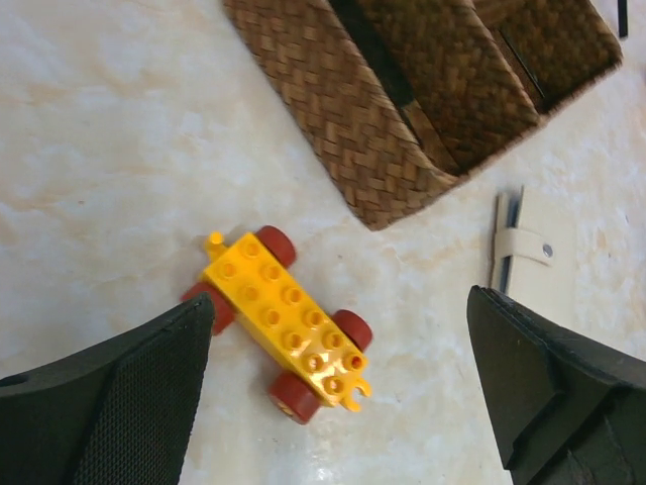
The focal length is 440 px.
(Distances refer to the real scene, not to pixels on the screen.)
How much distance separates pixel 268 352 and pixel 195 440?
0.179 ft

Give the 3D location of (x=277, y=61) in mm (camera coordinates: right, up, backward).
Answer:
(-28, 111, -269)

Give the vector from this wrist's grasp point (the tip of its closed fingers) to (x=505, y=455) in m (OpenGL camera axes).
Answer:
(0.041, -0.038, 0.035)

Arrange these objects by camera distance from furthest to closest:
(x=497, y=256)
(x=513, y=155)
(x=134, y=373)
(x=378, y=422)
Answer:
(x=513, y=155), (x=497, y=256), (x=378, y=422), (x=134, y=373)

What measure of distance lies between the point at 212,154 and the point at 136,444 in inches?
7.63

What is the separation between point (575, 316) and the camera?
1.163 feet

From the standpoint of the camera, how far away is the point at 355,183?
0.27 m

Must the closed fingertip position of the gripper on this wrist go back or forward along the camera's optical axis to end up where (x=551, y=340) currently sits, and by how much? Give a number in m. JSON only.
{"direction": "back", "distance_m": 0.050}

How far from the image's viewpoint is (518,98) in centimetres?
27.5

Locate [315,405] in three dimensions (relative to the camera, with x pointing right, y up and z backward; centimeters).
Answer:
(-0.4, -8.2, -22.0)

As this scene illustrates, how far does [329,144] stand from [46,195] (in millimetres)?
153

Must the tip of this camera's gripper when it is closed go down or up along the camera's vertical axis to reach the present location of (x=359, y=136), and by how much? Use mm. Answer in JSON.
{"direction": "up", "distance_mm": 79}

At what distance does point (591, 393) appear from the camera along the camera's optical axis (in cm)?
7.5

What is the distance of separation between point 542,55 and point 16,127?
1.331 ft

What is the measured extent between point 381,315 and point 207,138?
0.15 m

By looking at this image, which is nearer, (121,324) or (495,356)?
(495,356)

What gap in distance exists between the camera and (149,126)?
9.82 inches

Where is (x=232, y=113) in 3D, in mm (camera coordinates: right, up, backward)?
(-56, 80, -273)

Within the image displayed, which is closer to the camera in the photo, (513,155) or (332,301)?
(332,301)

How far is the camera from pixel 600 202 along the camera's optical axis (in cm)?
41.4

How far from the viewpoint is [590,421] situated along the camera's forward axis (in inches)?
2.94

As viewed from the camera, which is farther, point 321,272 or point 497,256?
point 497,256

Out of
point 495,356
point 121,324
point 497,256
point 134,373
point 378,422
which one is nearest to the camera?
point 134,373

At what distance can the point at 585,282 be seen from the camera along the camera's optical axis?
14.64 inches

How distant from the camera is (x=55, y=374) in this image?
0.262 feet

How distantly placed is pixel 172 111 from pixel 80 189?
6.8 centimetres

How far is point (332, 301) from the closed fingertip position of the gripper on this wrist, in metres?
0.12
